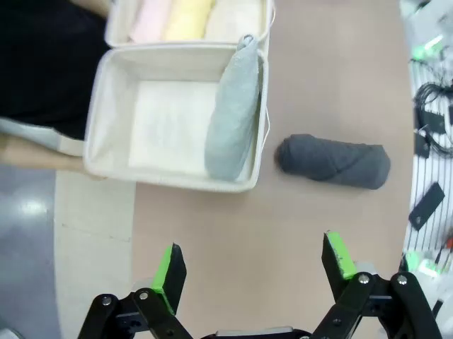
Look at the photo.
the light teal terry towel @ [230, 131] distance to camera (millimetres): 391
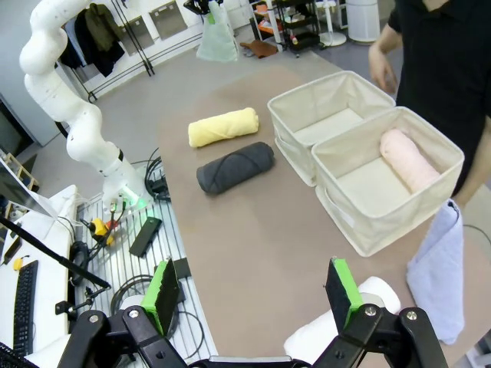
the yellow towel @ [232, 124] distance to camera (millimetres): 834
